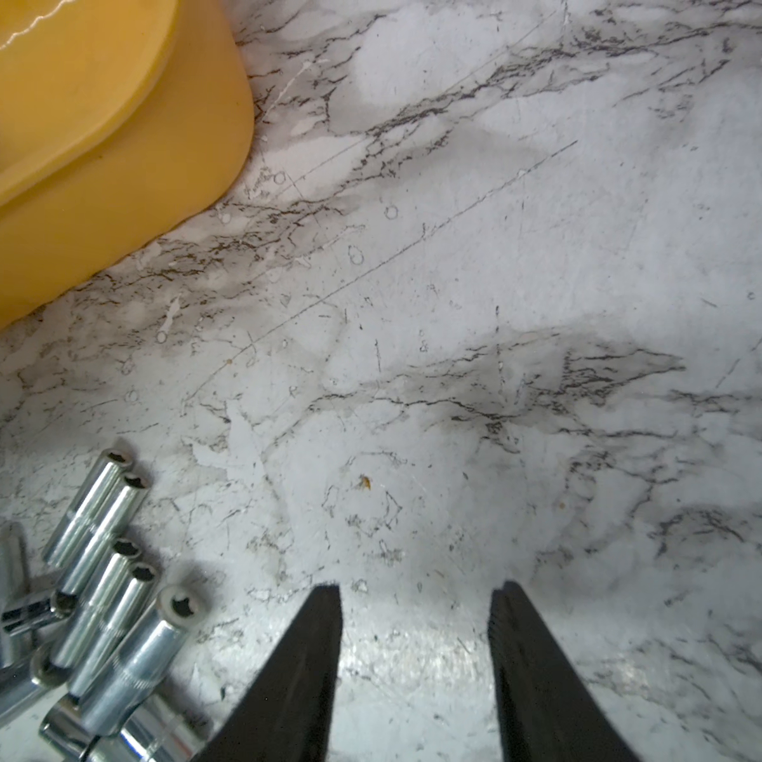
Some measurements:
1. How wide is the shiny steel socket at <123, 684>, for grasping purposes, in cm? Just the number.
1.9
